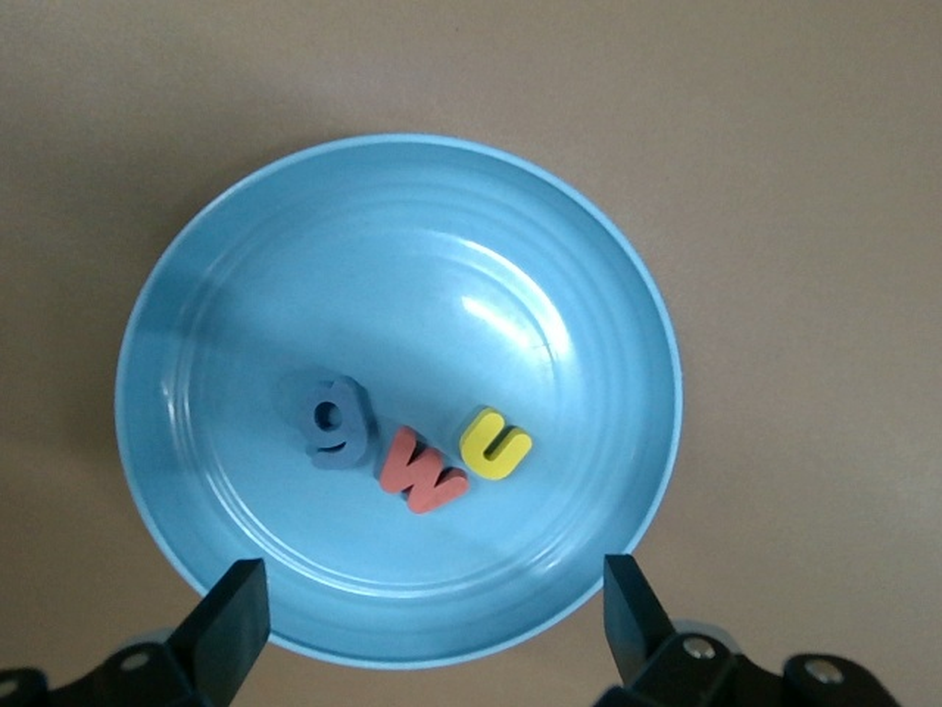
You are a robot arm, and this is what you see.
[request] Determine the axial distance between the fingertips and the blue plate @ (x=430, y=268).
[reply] 0.055 meters
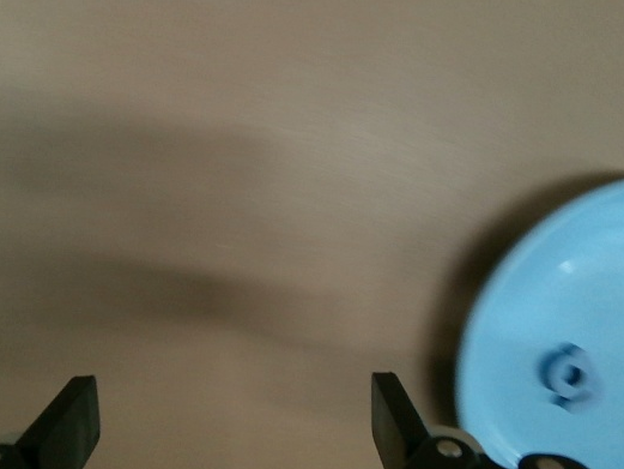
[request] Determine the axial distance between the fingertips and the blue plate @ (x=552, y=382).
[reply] 0.072 meters
